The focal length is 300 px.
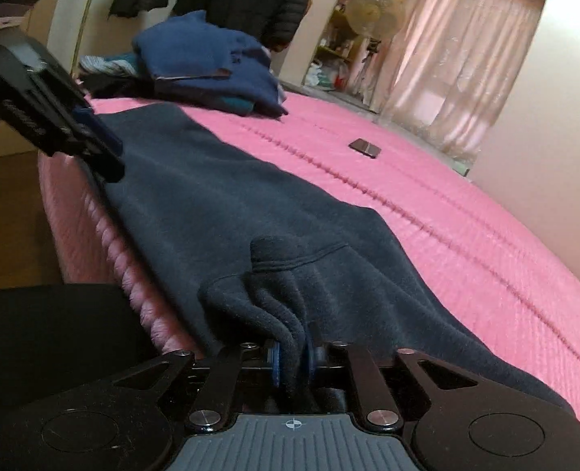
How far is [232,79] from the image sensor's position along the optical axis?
58.7 centimetres

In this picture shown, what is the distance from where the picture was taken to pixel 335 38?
7.084ft

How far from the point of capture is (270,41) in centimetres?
126.2

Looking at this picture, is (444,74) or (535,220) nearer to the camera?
(535,220)

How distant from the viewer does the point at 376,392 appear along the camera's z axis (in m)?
0.06

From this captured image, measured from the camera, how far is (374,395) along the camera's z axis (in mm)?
63

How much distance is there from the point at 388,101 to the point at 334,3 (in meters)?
0.90

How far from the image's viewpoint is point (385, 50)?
1.94 meters

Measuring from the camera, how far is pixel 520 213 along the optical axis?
109.6cm

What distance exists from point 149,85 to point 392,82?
6.913 feet

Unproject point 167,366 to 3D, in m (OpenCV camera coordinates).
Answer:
(-0.038, 0.039, 0.082)

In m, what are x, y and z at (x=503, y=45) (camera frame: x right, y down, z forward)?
(1.474, -1.385, 1.410)

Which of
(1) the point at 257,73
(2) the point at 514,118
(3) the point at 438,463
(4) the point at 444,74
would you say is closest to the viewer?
(3) the point at 438,463

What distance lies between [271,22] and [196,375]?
1.53 metres

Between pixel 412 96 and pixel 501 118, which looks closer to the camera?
pixel 501 118

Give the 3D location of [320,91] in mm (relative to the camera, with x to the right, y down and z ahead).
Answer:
(225, -1091, 2107)

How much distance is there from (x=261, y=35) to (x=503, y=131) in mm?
1219

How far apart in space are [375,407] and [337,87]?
2.64m

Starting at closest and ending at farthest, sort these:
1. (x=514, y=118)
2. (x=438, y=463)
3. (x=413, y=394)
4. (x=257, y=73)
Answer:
(x=438, y=463)
(x=413, y=394)
(x=257, y=73)
(x=514, y=118)

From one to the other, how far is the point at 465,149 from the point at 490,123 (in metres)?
0.28

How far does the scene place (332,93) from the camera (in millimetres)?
2202

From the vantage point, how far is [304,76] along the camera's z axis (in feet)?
6.88

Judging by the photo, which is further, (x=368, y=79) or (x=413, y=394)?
(x=368, y=79)
